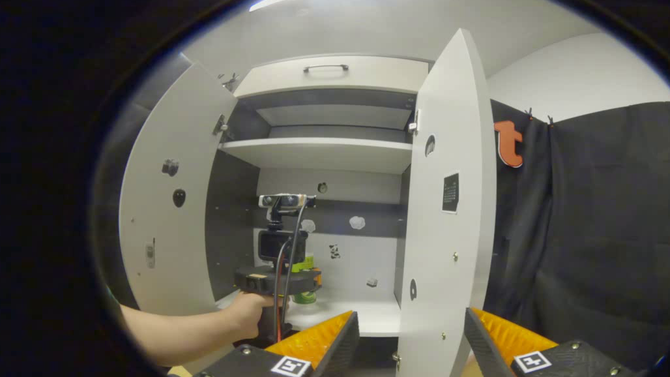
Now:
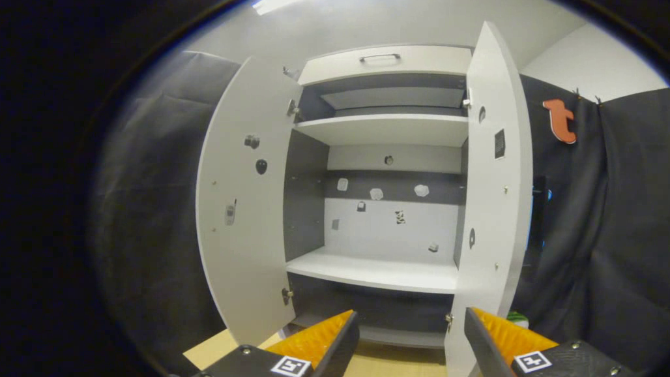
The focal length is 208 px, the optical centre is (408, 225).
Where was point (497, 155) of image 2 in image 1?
[451, 202]
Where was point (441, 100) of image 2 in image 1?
[385, 121]
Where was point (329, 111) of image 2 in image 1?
[264, 128]
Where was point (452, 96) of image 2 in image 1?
[398, 117]
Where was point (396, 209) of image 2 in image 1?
[330, 242]
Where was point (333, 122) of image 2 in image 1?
[267, 143]
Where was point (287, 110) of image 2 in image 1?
[213, 127]
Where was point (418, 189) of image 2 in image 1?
[353, 221]
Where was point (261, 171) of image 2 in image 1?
[179, 203]
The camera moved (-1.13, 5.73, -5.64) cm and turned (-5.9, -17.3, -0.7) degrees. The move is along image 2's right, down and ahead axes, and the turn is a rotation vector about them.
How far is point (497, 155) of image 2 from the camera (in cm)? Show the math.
Match in image 1: (451, 202)
Lens distortion: too large to triangulate
Depth by eye ≈ 23.9 cm
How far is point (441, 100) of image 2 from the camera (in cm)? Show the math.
Match in image 1: (385, 121)
Lens distortion: too large to triangulate
Depth by eye ≈ 58.2 cm
